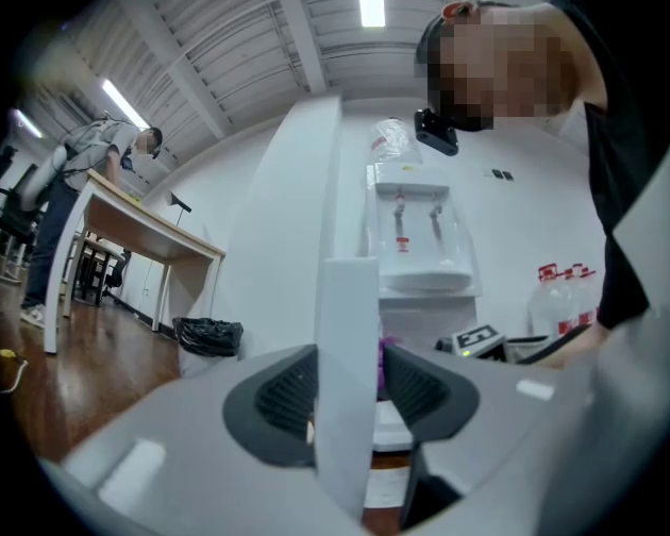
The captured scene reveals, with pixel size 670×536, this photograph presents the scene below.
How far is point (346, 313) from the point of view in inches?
4.30

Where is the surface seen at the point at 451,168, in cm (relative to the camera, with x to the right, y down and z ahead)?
(80.6, -69.8, 85.7)

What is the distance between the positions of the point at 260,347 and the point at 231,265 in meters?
0.405

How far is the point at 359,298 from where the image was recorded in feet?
0.361

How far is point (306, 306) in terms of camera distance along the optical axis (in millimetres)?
555

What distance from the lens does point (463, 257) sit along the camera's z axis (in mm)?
348

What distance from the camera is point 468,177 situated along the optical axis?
2.682ft

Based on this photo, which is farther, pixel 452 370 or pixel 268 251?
pixel 268 251

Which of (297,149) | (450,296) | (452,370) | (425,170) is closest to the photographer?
(452,370)

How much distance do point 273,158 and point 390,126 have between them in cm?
73.1

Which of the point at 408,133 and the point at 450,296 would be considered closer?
the point at 450,296

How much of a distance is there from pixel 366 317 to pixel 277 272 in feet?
1.878

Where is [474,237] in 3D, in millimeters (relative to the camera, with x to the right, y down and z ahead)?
(766, -167, 701)

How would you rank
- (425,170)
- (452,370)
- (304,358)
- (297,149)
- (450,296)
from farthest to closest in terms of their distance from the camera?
1. (297,149)
2. (425,170)
3. (450,296)
4. (304,358)
5. (452,370)

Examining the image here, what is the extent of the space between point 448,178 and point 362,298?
54.8 centimetres

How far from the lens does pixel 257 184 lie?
32.95 inches

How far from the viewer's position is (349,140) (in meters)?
1.063

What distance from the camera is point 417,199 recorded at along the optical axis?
433 mm

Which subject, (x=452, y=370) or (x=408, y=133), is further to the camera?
(x=408, y=133)

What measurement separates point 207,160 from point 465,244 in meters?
2.662

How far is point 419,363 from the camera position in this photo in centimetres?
7.2

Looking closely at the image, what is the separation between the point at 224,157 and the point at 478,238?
7.986 feet

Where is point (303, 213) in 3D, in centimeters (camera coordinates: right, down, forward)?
(-14.1, -24.6, 69.4)
